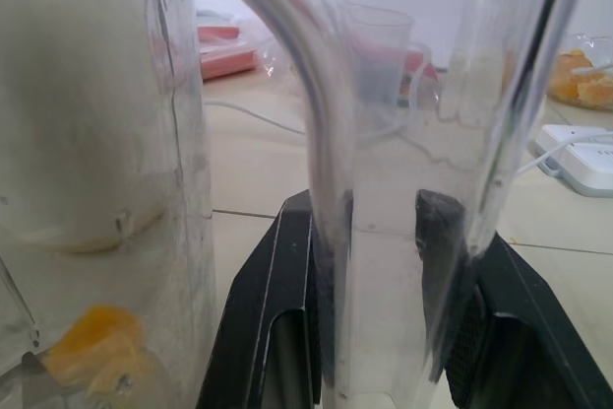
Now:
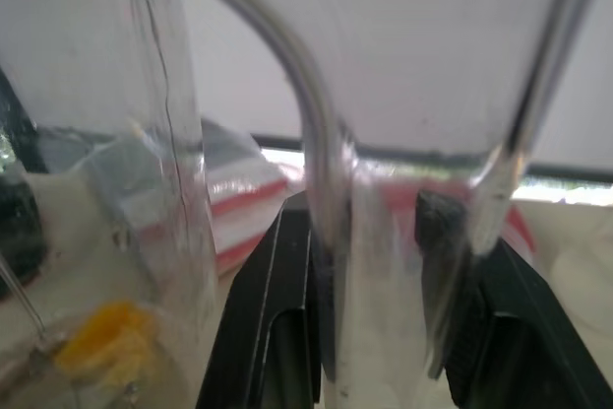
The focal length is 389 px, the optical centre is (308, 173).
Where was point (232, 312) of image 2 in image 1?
on the gripper
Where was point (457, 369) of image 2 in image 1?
on the gripper
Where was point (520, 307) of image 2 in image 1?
on the gripper
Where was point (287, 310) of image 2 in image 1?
on the gripper
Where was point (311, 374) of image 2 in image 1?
on the gripper
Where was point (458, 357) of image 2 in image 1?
on the gripper
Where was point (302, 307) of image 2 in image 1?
on the gripper
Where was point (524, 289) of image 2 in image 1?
on the gripper
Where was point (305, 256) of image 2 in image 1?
on the gripper
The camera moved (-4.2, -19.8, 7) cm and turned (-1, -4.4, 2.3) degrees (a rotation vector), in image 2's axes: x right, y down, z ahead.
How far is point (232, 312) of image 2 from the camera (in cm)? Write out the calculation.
Match in image 1: it moves with the camera, so can't triangulate
Estimated depth ≈ 5.8 cm
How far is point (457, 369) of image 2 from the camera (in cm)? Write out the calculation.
Match in image 1: it moves with the camera, so can't triangulate
Estimated depth ≈ 6.7 cm
